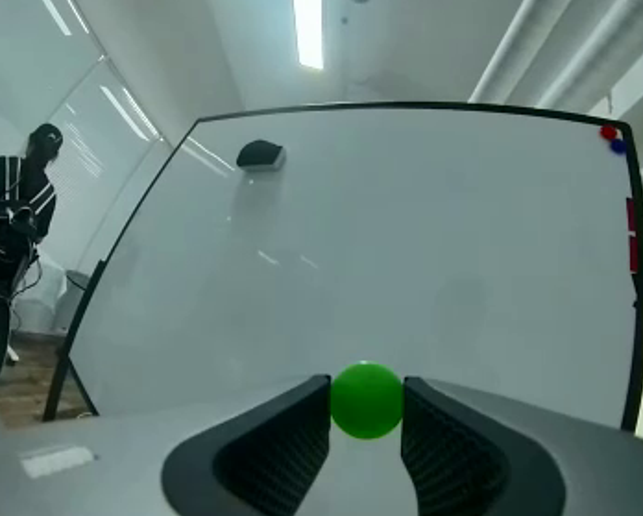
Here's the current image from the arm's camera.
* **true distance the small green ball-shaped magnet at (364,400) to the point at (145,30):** 324.4 cm
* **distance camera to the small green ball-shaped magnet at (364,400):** 10.2 cm
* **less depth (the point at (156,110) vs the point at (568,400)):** the point at (568,400)
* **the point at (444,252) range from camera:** 36.1 cm
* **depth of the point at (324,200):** 50.1 cm
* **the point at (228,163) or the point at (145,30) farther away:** the point at (145,30)
